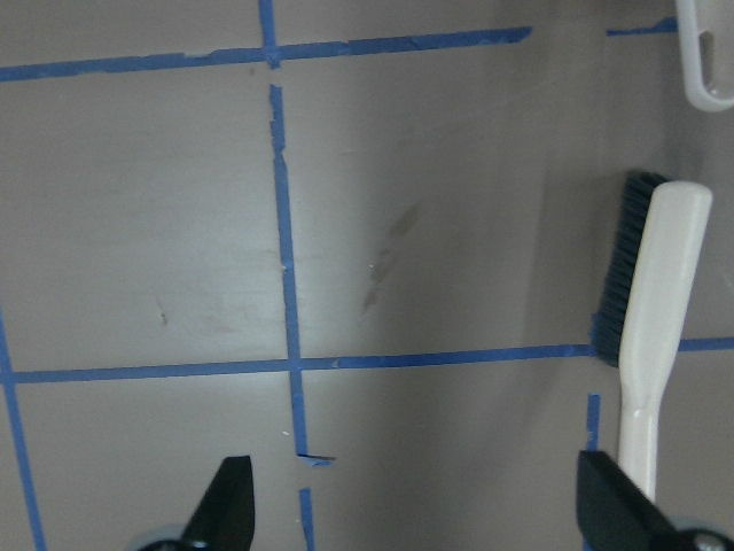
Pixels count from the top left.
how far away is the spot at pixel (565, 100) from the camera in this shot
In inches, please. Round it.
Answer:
15
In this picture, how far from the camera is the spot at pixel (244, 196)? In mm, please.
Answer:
407
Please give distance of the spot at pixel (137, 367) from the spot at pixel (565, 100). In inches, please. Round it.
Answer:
16
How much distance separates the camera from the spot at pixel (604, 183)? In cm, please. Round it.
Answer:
40
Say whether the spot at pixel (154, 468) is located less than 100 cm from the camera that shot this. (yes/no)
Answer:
Yes
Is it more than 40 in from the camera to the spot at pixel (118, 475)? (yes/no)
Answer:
No
